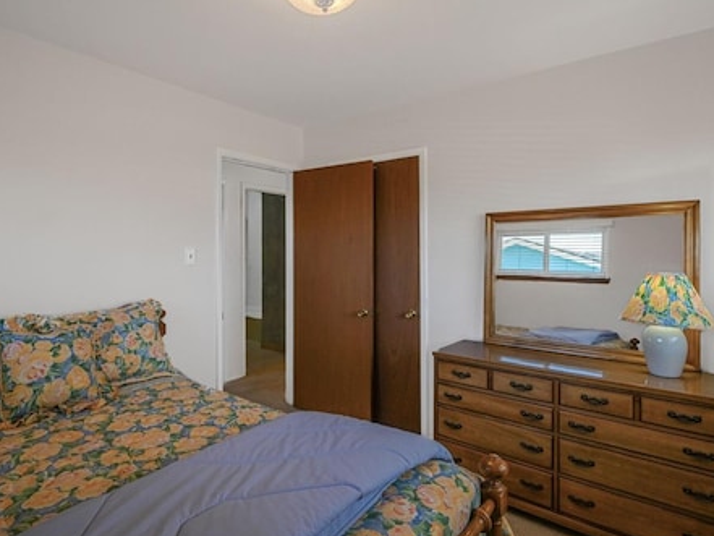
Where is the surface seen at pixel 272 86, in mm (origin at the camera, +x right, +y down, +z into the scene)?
(-563, -1202, 2638)

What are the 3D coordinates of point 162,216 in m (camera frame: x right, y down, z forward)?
(-1.26, -0.34, 2.56)

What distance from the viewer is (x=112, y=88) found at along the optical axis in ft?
7.44

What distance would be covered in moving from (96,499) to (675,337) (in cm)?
235

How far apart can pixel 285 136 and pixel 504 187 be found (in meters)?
1.83

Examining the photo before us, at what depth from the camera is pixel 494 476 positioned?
4.29 feet

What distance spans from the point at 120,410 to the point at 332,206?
208cm

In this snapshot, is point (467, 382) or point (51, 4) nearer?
point (51, 4)

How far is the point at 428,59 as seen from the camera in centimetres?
232

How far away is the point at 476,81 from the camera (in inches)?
105

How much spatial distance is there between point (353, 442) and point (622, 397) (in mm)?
1355

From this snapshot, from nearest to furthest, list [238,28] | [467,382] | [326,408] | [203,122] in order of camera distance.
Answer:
[238,28] < [467,382] < [203,122] < [326,408]

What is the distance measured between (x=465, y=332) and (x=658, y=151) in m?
1.45

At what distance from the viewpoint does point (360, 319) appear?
10.2 ft

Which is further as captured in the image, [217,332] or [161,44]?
[217,332]

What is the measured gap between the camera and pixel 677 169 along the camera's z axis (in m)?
2.17

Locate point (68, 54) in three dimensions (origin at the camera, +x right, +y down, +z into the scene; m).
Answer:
(-1.57, -1.16, 2.09)

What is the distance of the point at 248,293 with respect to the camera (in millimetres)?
5485

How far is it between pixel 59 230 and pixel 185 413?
4.21 feet

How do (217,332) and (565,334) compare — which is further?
(217,332)

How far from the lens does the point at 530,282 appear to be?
2.56 m

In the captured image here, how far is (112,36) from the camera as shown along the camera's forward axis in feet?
6.45

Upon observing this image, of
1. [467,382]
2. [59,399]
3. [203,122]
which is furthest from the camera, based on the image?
[203,122]
